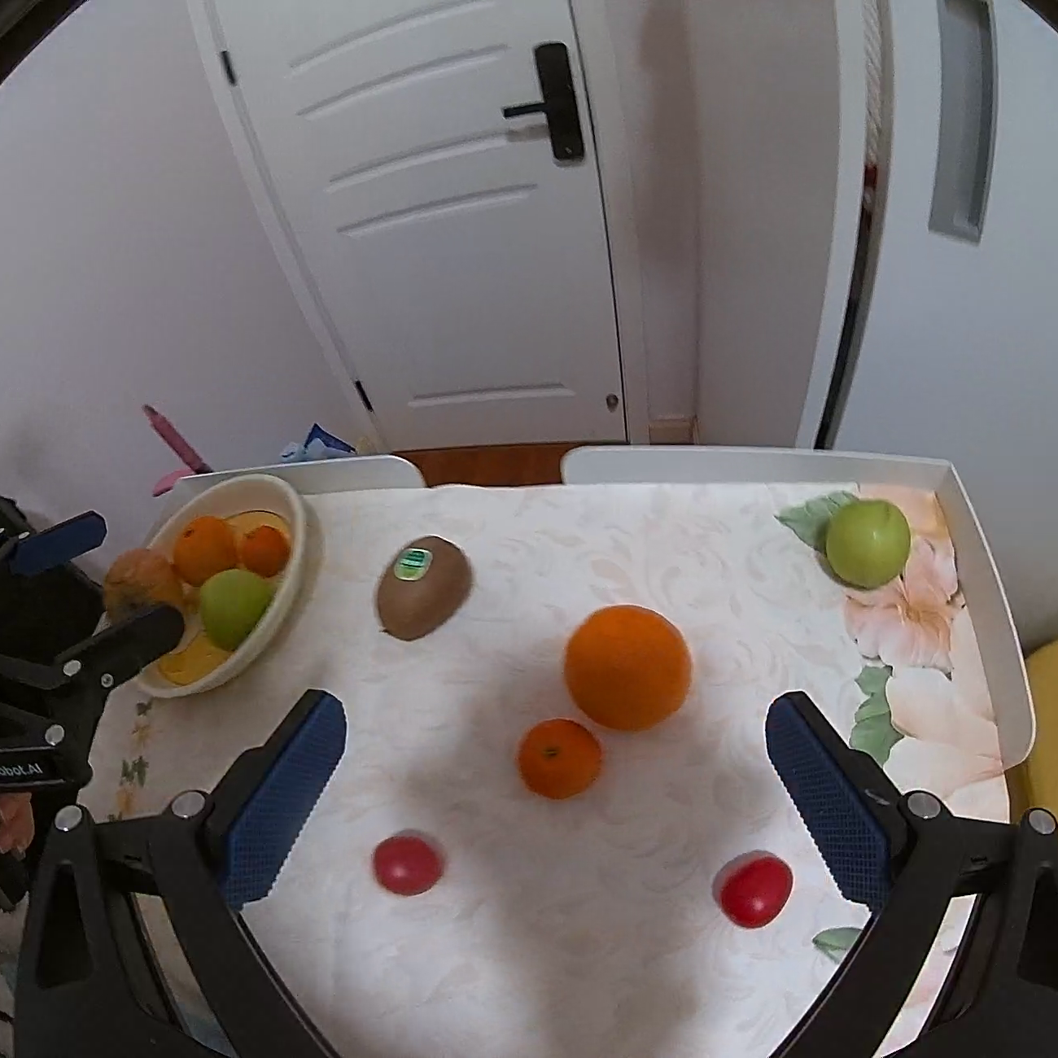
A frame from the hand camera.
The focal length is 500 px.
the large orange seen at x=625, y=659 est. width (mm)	57
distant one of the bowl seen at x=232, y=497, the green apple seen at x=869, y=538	bowl
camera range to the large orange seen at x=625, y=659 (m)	0.209
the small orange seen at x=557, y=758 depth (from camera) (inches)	8.1
